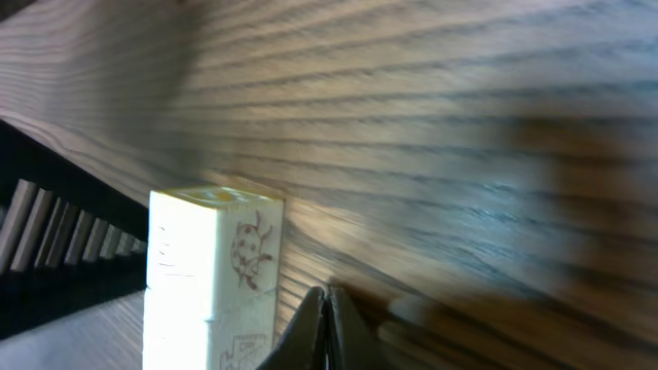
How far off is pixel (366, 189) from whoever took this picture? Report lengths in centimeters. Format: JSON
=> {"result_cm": 9.2}
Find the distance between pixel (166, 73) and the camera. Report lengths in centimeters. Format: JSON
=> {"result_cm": 14.4}
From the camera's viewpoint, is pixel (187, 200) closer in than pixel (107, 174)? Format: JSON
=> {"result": true}
